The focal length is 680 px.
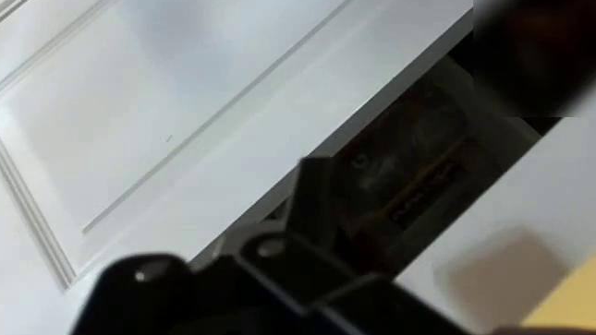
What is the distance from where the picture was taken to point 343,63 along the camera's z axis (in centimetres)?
68.4

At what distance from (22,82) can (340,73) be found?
0.399 meters

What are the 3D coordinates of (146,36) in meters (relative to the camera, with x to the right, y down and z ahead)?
(-0.172, -0.153, 0.805)

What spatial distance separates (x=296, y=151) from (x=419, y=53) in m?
0.155

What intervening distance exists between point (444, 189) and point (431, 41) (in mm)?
610

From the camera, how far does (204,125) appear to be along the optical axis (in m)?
0.718

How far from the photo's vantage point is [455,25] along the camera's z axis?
0.655 metres

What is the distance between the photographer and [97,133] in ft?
2.521

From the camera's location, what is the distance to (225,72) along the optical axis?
73.9 cm

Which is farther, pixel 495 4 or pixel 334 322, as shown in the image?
pixel 495 4

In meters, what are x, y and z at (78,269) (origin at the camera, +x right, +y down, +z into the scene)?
(-0.207, 0.097, 0.695)

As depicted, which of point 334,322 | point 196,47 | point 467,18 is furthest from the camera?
point 196,47

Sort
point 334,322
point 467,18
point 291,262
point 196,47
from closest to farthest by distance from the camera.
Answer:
point 334,322 < point 291,262 < point 467,18 < point 196,47

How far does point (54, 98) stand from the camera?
81.6 cm

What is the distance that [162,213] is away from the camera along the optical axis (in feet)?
2.266

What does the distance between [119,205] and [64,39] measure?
25.9cm

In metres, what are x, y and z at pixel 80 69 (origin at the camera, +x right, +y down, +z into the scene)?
(-0.248, -0.115, 0.822)

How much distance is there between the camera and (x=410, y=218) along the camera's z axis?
1226 mm

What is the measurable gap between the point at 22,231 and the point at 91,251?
9.1 centimetres

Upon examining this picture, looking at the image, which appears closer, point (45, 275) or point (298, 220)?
point (298, 220)

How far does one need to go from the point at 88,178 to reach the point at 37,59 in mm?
203

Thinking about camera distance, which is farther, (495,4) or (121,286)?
(495,4)

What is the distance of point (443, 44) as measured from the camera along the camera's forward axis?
0.656 m
